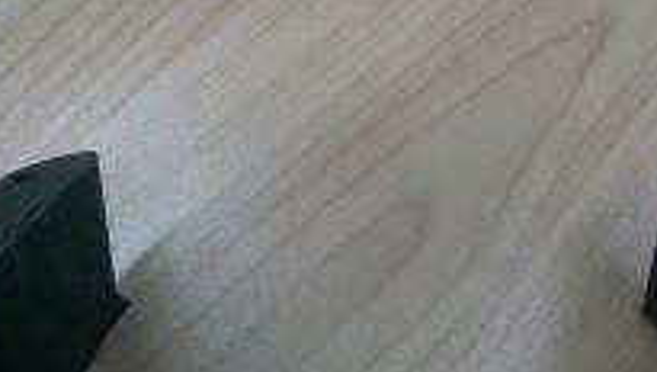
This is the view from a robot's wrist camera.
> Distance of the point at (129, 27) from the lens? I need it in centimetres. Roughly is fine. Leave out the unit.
12
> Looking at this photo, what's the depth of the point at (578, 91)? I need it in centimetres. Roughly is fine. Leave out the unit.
12
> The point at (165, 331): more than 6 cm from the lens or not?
yes
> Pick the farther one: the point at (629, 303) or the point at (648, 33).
point at (648, 33)
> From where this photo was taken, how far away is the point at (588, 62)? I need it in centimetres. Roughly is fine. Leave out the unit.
12
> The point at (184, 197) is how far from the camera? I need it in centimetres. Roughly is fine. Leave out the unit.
11
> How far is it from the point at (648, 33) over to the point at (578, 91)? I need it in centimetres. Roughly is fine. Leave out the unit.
2
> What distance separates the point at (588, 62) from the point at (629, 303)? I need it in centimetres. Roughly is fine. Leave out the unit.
4
